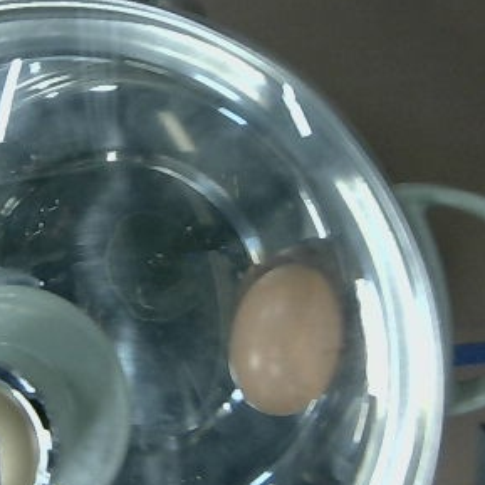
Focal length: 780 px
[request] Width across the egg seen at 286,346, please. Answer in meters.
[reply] 0.043 meters.
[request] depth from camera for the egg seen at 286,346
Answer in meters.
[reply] 0.282 meters.
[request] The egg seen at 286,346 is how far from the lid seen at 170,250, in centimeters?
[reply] 6.2 centimeters.
